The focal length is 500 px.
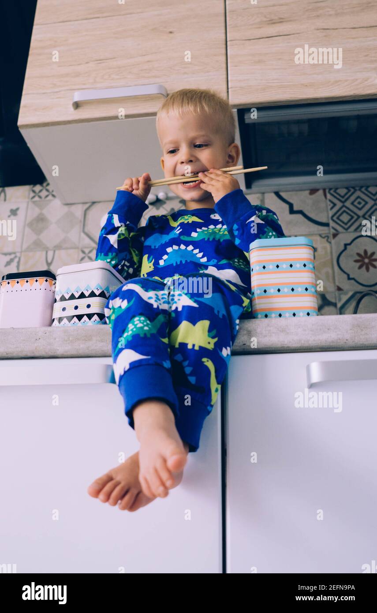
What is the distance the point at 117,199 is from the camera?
1.20 meters

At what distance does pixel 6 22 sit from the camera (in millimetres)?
1506

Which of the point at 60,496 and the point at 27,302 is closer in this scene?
the point at 60,496

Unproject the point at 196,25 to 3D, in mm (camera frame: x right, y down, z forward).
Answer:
(22, -731, 1291)

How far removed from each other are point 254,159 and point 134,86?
1.24ft

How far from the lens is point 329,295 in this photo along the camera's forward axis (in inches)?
56.3

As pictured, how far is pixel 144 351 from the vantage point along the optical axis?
0.66 metres

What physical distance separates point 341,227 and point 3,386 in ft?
3.64

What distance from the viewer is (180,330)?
721 millimetres

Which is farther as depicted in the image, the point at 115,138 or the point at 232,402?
the point at 115,138

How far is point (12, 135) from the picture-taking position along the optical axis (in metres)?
1.48

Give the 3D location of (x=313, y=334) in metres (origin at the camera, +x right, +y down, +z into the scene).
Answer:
(0.19, 0.04, 0.76)

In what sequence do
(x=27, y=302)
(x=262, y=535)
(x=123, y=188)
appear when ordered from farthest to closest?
(x=123, y=188) > (x=27, y=302) > (x=262, y=535)

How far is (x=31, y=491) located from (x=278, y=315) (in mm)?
477

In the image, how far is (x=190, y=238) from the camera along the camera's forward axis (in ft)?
3.60

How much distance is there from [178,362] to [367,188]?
1.10 meters

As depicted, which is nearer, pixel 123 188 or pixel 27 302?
pixel 27 302

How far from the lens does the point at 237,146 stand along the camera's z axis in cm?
125

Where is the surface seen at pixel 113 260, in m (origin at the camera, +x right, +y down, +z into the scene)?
(-0.17, -0.10, 1.13)

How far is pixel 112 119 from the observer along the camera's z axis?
4.05ft

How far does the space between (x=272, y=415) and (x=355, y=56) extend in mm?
954

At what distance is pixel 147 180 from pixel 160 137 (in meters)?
0.11

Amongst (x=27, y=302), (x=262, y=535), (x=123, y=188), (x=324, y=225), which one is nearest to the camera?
(x=262, y=535)
